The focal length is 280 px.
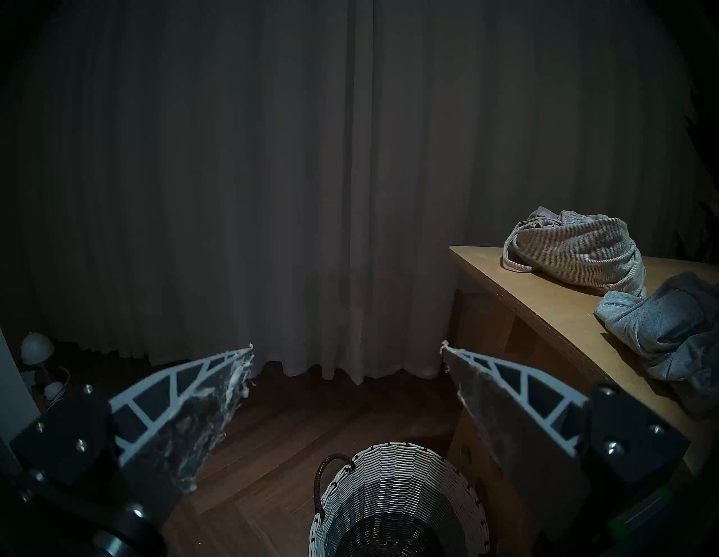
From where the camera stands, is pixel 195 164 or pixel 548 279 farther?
pixel 195 164

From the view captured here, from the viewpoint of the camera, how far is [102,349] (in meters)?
1.234

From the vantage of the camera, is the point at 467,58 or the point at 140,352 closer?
the point at 467,58

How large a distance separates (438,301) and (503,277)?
0.810 m

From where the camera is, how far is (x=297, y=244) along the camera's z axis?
1063 mm

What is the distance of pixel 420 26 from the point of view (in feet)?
2.716

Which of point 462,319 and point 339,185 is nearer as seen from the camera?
point 339,185

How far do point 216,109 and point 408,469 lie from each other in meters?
1.244

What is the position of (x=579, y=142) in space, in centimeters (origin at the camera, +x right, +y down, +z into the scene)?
(93.0, -56.0, 96.4)

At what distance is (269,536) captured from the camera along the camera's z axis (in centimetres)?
61.0

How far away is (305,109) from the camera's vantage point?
91.7cm

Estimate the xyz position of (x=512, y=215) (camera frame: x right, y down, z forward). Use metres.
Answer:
(0.653, -0.257, 1.085)

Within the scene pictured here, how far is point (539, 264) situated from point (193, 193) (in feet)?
3.636

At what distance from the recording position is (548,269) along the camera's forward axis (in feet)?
1.218

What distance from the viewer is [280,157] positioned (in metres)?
0.953

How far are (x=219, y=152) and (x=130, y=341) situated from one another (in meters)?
1.043

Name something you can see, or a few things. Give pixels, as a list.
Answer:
- dark loop handle [331, 472]

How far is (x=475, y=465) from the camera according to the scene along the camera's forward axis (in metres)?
0.531
